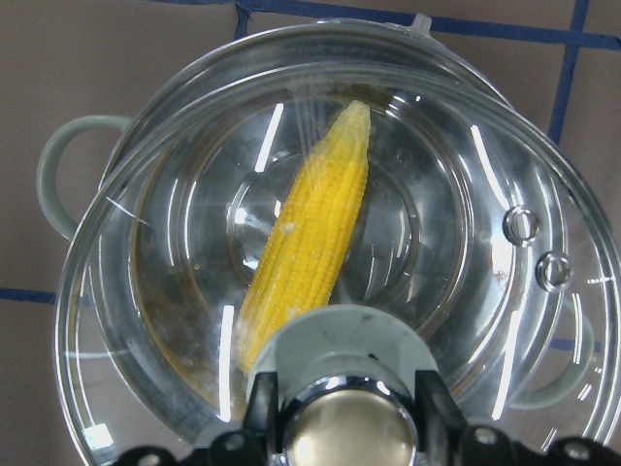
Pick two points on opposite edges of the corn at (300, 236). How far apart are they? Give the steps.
True size ≈ 4.5 cm
Endpoints: (274, 226), (344, 254)
Apparent size = √((344 − 274)² + (254 − 226)²) = 75 px
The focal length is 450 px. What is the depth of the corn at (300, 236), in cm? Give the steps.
Distance from the camera = focal length × true size ÷ apparent size = 450 × 4.5 ÷ 75 = 27.0 cm
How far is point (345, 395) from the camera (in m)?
0.133
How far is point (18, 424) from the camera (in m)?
0.393
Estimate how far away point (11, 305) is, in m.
0.369
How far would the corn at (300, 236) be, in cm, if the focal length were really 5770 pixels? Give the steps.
Distance from the camera = focal length × true size ÷ apparent size = 5770 × 4.5 ÷ 75 = 346.2 cm
